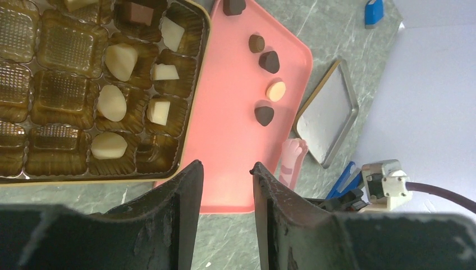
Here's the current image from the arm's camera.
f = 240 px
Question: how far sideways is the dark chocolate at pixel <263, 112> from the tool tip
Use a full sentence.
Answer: The lateral offset of the dark chocolate at pixel <263, 112> from the gripper fingertips is 4.6 cm right.

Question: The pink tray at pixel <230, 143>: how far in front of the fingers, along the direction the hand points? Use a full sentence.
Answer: Along the gripper's pointing direction, the pink tray lies ahead of the fingertips by 14.9 cm.

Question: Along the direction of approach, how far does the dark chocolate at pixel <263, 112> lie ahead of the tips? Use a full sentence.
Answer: To be level with the dark chocolate at pixel <263, 112>, the gripper must still advance 19.3 cm.

